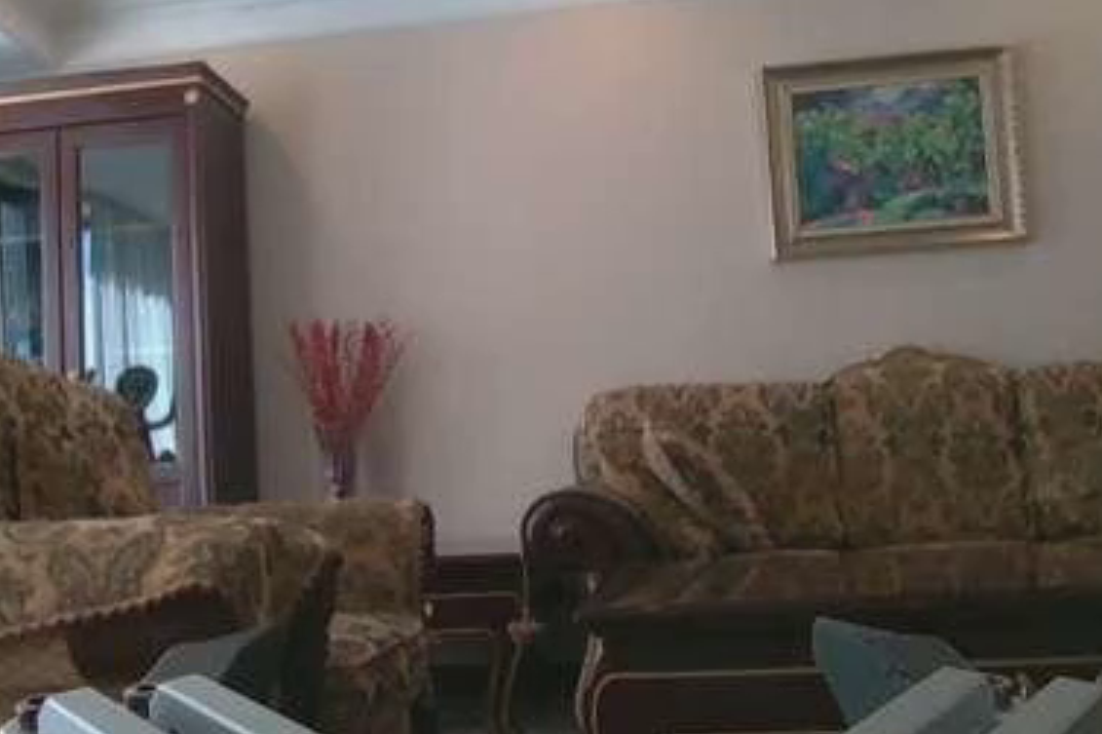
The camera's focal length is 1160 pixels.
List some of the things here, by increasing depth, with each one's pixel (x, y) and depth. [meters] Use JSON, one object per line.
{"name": "floral cushion", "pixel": [928, 443], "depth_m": 3.298}
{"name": "floral cushion", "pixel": [732, 466], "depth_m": 3.350}
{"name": "framed painting", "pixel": [901, 150], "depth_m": 3.657}
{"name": "vase with red flowers", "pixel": [343, 369], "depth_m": 3.776}

